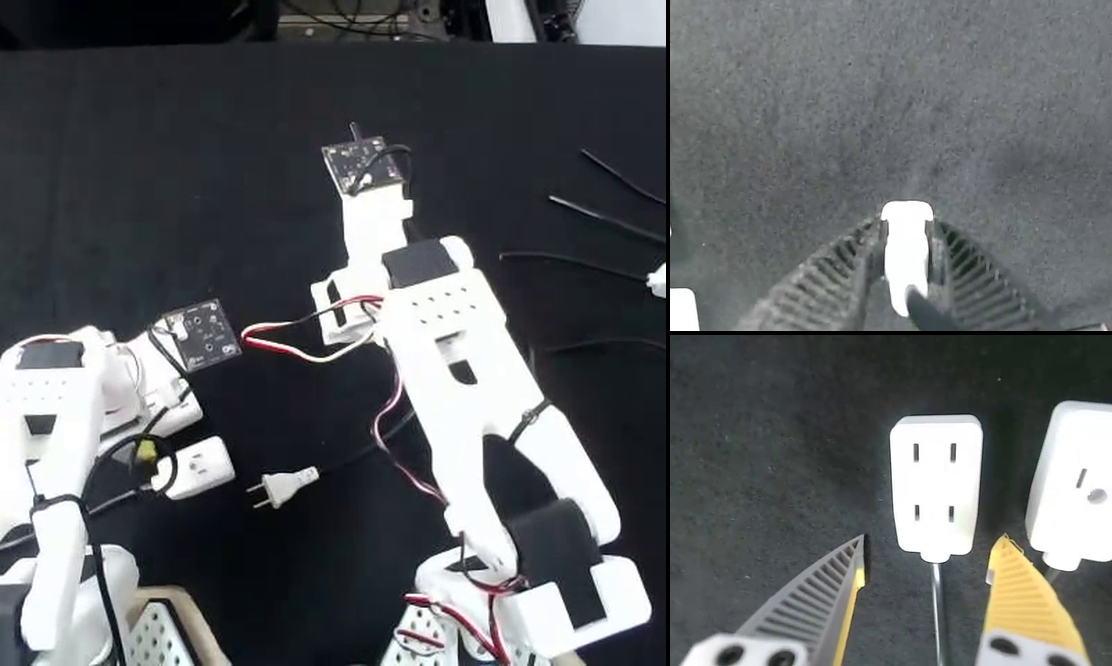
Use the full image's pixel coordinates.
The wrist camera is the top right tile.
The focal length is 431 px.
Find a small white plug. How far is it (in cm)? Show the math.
Location: (908, 261)
Opposite edges: (884, 259), (928, 259)
Size in the image = 928 - 884 = 44 px
Actual size ≈ 1.2 cm
Distance from the camera = focal length × actual size / size in the image = 431 × 1.2 / 44 = 11.8 cm
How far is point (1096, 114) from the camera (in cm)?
17.5
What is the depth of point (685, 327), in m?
0.195
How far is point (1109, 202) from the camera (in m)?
0.181
